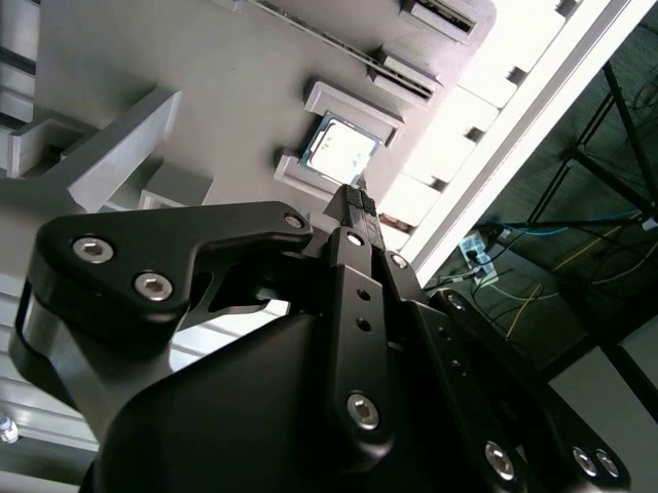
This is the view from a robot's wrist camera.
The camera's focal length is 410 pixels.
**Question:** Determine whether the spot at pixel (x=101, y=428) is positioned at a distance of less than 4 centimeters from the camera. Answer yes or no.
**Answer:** no

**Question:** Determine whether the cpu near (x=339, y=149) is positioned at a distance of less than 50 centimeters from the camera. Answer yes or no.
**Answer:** yes

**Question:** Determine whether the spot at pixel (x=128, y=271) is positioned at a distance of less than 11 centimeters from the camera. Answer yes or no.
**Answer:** yes

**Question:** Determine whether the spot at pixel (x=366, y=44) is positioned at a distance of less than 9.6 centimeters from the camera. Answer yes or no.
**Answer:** no

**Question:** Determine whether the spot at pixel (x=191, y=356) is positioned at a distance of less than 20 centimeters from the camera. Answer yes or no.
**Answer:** no

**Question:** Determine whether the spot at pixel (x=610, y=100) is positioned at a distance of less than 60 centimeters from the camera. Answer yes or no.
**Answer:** no

